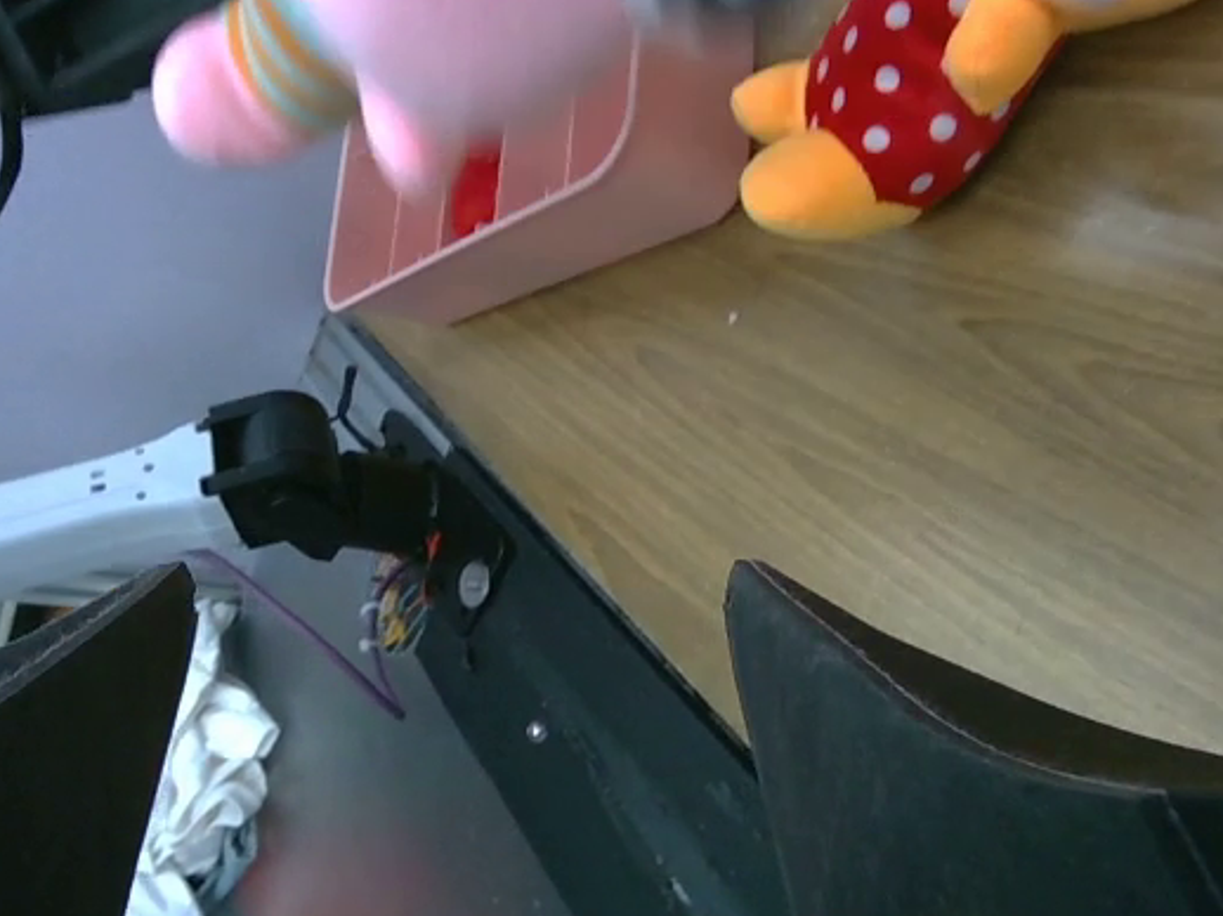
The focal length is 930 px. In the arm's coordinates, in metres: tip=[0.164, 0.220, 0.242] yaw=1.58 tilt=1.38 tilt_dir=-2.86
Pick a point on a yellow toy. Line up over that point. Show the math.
Yellow toy: pixel (874, 126)
Going straight down, the gripper lands at: (1119, 679)
Offset right in the image ≈ -0.004 m
Offset up in the image ≈ 0.174 m
Image right, in the arm's axes = (cos(yaw), sin(yaw)) = (cos(1.58), sin(1.58)) = (-0.009, 1.000)
Image up, in the arm's axes = (-sin(yaw), cos(yaw)) = (-1.000, -0.009)
Move = offset right × image right + offset up × image up = -0.004 × (-0.009, 1.000) + 0.174 × (-1.000, -0.009) = (-0.174, -0.006) m
New position = tip + move = (0.164, 0.220) + (-0.174, -0.006) = (-0.010, 0.214) m
Length of the move = √((-0.174)² + (-0.006)²) = 0.174 m
Lined up before moving (within 0.02 m)? 0.174 ≥ 0.02, so no
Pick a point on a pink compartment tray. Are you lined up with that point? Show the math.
Pink compartment tray: pixel (633, 171)
Going straight down, the gripper lands at: (1119, 679)
Offset right in the image ≈ -0.106 m
Offset up in the image ≈ 0.219 m
Image right, in the arm's axes = (cos(yaw), sin(yaw)) = (cos(1.58), sin(1.58)) = (-0.009, 1.000)
Image up, in the arm's axes = (-sin(yaw), cos(yaw)) = (-1.000, -0.009)
Move = offset right × image right + offset up × image up = -0.106 × (-0.009, 1.000) + 0.219 × (-1.000, -0.009) = (-0.218, -0.108) m
New position = tip + move = (0.164, 0.220) + (-0.218, -0.108) = (-0.054, 0.112) m
Length of the move = √((-0.218)² + (-0.108)²) = 0.243 m
Lined up (within 0.02 m)? 0.243 ≥ 0.02, so no
